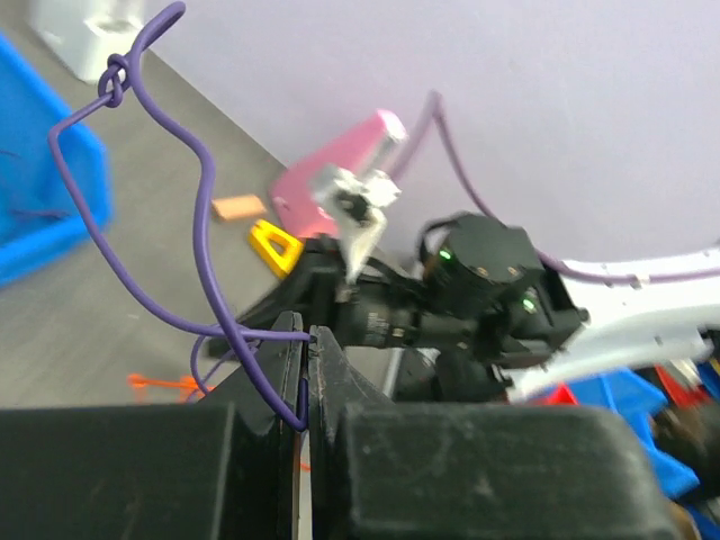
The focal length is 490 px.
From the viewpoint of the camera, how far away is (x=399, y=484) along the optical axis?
0.104 ft

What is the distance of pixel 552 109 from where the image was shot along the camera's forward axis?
676 mm

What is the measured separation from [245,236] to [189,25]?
35.5cm

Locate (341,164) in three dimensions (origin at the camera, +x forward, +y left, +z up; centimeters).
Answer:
(61.2, 2.4, 13.2)

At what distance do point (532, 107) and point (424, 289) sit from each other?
1.426 ft

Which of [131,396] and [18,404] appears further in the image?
[131,396]

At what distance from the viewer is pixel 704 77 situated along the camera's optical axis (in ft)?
2.030

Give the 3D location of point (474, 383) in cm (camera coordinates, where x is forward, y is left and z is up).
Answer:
(52.8, -12.0, -12.0)

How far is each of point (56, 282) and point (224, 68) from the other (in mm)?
454

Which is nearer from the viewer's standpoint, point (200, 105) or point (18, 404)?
point (18, 404)

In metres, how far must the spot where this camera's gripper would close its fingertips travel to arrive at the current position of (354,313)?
0.205

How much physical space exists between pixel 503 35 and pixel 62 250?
574 mm

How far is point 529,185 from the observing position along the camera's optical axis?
0.746m

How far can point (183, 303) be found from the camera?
499 millimetres

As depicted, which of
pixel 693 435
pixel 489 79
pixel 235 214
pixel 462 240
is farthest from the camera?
pixel 693 435

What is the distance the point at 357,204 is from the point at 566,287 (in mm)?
196

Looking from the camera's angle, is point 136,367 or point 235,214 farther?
point 235,214

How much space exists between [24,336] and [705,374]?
5.961ft

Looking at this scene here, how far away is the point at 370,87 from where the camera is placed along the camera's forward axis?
0.706 metres

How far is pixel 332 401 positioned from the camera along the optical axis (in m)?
0.082

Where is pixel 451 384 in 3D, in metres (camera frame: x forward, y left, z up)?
(0.545, -0.099, -0.126)

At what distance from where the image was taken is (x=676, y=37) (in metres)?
0.600

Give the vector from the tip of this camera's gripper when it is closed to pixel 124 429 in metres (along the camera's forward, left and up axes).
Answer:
(-0.116, -0.001, 0.008)

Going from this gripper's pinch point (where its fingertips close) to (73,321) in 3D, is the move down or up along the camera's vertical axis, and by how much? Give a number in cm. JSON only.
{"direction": "down", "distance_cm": 2.7}

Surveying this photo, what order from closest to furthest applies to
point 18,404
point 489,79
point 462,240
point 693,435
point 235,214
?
point 462,240 → point 18,404 → point 235,214 → point 489,79 → point 693,435

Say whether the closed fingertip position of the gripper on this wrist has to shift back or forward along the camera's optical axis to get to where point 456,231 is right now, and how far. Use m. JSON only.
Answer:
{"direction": "forward", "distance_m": 0.181}

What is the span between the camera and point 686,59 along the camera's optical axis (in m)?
0.612
